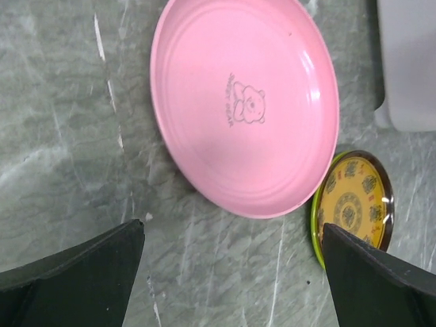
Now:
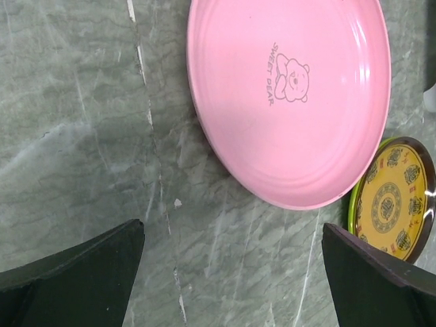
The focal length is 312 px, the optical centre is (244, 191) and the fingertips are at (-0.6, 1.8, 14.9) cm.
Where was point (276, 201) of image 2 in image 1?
[241, 211]
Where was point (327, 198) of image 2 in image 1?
[290, 206]
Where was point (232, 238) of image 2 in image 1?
[202, 248]
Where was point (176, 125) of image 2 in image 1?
[144, 147]
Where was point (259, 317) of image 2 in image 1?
[232, 322]
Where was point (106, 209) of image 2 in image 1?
[82, 223]
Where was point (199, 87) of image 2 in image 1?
[163, 112]
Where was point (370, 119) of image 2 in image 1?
[323, 135]
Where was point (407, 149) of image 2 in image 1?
[361, 161]
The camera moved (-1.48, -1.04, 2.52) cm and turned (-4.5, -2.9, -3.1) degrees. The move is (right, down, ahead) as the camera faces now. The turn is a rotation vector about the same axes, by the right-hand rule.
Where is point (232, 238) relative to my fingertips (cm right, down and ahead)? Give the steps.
Same point in image 1: (202, 248)
Lens distortion: small
Without the rotation = (202, 248) rotated by (4.5, 2.9, 3.1) degrees = (216, 221)
Parallax in y = 221 − 238 = -17 px
Pixels from centre = 221 − 191 = 30 px
Depth = (focal length × move down − pixels from centre × move ahead) / parallax = (312 × (-1.04) − 30 × 2.52) / (-17) = (-324.48 − 75.6) / (-17) = -400.08 / (-17) = 23.5 cm
Right of the camera = (x − centre x) × depth / focal length = (232 − 244) × 23.5 / 312 = -0.9 cm
Down from the camera = (y − centre y) × depth / focal length = (238 − 191) × 23.5 / 312 = 3.5 cm
Offset = (right, down, depth) − fingertips = (-0.9, 3.5, 23.5) − (-0.6, 1.8, 14.9) = (-0.3, 1.7, 8.6) cm
Would closing now pinch that exact spot? no
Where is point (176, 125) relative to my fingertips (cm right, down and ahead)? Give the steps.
Same point in image 1: (144, 147)
Lens distortion: small
Without the rotation = (144, 147) rotated by (4.5, 2.9, 3.1) degrees = (163, 118)
Parallax in x = 163 − 176 = -13 px
Pixels from centre = 163 − 244 = -81 px
Depth = (focal length × move right − pixels from centre × move ahead) / parallax = (312 × (-1.48) − (-81) × 2.52) / (-13) = (-461.76 − (-204.12)) / (-13) = -257.64 / (-13) = 19.8 cm
Right of the camera = (x − centre x) × depth / focal length = (176 − 244) × 19.8 / 312 = -4.3 cm
Down from the camera = (y − centre y) × depth / focal length = (125 − 191) × 19.8 / 312 = -4.2 cm
Offset = (right, down, depth) − fingertips = (-4.3, -4.2, 19.8) − (-0.6, 1.8, 14.9) = (-3.7, -6.0, 4.9) cm
Would closing now pinch that exact spot? no
